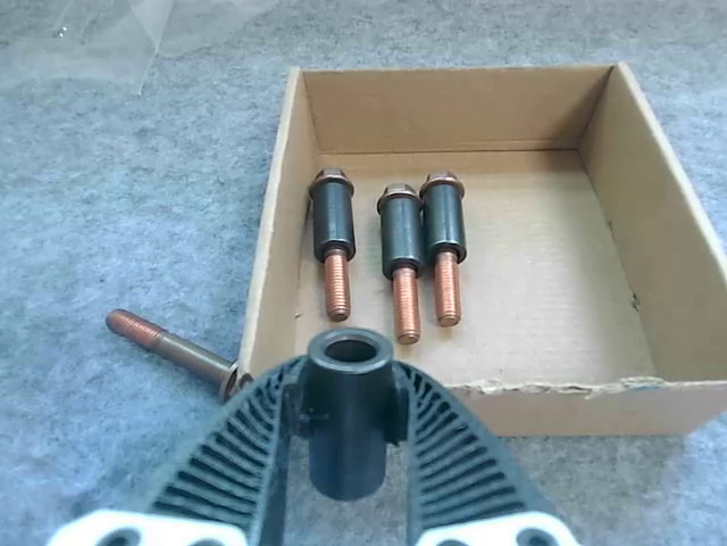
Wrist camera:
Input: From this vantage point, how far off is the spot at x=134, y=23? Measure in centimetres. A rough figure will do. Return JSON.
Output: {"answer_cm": 35}
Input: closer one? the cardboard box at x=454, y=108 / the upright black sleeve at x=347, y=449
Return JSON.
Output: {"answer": "upright black sleeve"}
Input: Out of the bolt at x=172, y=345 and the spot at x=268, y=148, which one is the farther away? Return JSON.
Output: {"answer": "spot at x=268, y=148"}
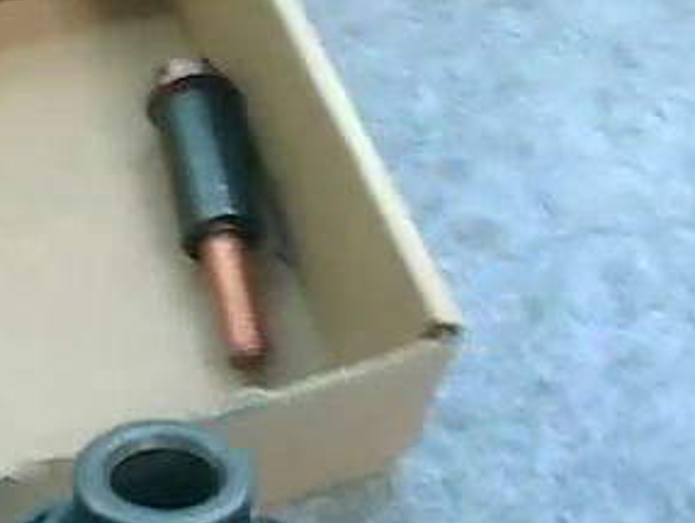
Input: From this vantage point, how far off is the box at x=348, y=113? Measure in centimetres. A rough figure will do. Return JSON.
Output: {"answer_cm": 20}
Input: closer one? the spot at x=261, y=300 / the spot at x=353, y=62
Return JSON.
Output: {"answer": "spot at x=261, y=300"}
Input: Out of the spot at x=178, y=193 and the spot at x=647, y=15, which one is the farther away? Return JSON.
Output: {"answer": "spot at x=647, y=15"}
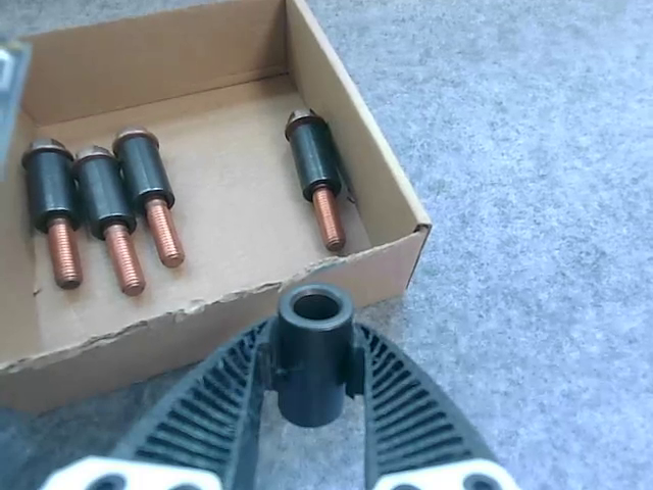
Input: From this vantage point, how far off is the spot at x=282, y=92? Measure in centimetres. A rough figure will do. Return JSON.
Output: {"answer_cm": 26}
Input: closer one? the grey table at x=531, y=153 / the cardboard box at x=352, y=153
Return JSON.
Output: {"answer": "cardboard box"}
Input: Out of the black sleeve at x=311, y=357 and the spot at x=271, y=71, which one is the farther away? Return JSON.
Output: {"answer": "spot at x=271, y=71"}
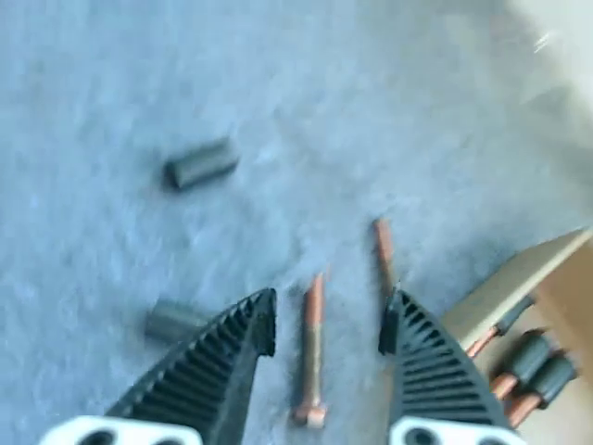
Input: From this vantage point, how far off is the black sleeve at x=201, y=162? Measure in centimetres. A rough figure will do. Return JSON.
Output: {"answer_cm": 21}
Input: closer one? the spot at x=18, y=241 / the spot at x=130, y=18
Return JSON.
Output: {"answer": "spot at x=18, y=241"}
